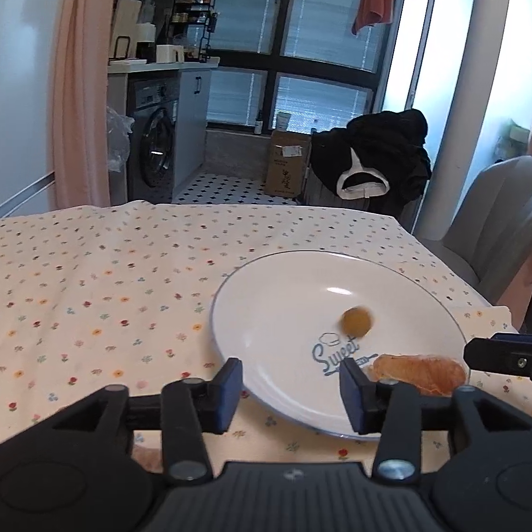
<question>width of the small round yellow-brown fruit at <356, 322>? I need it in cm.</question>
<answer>Just about 2.7 centimeters.</answer>
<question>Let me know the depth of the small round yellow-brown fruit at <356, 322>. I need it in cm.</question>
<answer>It's roughly 29.7 centimeters from the lens.</answer>
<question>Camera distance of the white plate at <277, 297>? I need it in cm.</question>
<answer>31.3 centimeters.</answer>
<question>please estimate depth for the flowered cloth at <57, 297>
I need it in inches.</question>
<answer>It's about 11.1 inches away.</answer>
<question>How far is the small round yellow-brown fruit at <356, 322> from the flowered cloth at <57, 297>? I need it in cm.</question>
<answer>Estimated: 27.7 centimeters.</answer>
